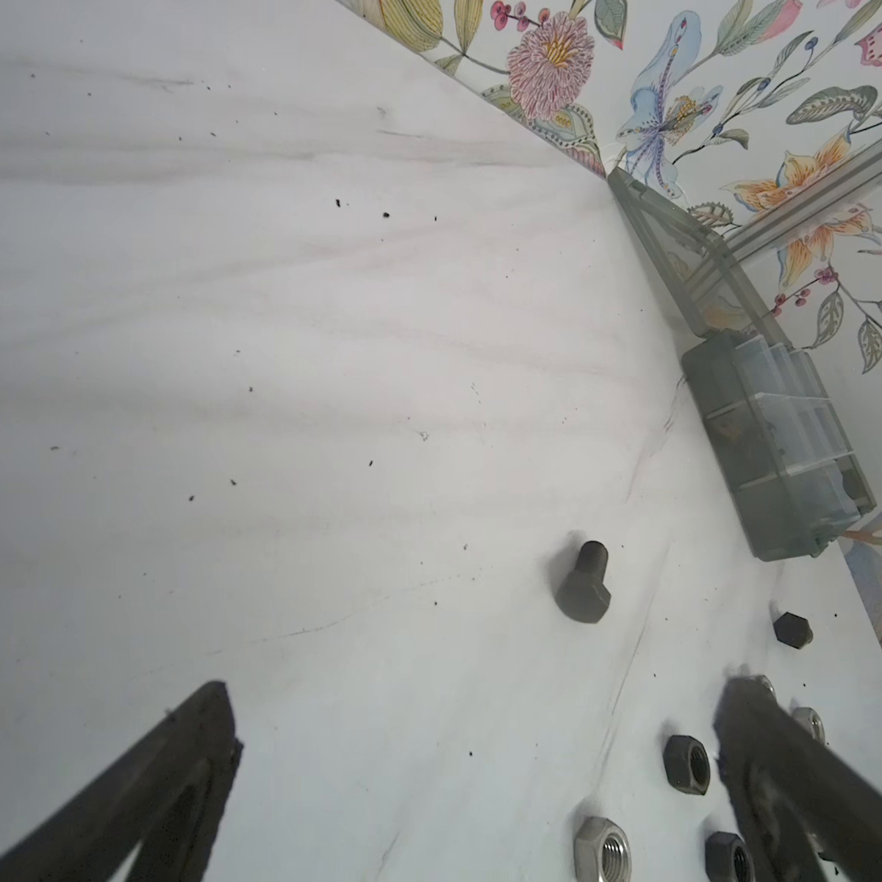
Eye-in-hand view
- jaw tip to the black nut located at [684, 755] distance (cm): 22.8
